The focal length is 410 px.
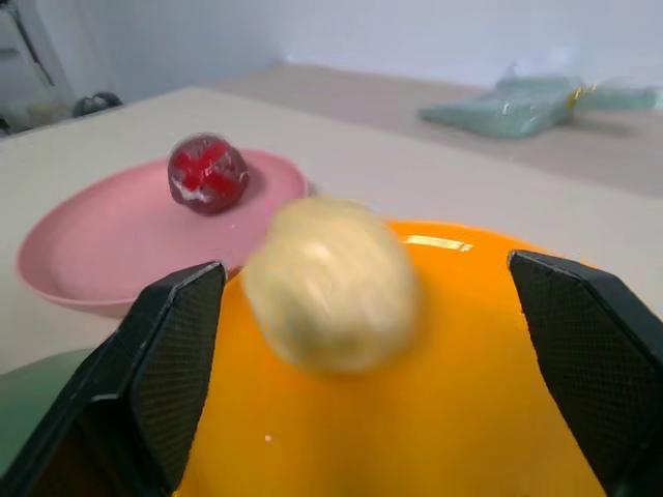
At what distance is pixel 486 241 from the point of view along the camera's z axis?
223 mm

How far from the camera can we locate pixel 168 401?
2.60 inches

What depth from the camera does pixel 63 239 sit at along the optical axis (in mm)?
301

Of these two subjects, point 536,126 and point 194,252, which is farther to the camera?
point 536,126

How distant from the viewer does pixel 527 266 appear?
0.09 metres

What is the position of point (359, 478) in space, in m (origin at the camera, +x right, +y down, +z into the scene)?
(0.012, 0.083, 0.145)

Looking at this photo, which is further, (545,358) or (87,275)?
(87,275)

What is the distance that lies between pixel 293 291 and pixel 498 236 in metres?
0.12

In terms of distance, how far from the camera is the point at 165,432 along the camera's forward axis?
0.213 ft

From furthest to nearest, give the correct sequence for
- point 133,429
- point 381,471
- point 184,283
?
point 381,471 → point 184,283 → point 133,429

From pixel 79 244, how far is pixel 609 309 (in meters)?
0.33

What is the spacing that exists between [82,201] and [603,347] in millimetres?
362

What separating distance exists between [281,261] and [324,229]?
22 millimetres

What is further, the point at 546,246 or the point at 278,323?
the point at 546,246

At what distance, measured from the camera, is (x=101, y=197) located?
1.119 ft

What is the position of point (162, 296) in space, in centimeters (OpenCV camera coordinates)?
(-2.9, 0.9, 7.3)

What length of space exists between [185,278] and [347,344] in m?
0.09

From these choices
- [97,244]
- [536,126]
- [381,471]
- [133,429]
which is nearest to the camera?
[133,429]

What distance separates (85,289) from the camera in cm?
25.5

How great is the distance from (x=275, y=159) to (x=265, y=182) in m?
0.02

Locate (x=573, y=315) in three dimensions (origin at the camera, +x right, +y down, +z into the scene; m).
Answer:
(0.046, 0.013, 0.076)

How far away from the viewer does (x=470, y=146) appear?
37.3 centimetres

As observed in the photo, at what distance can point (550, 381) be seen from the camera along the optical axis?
0.08 metres
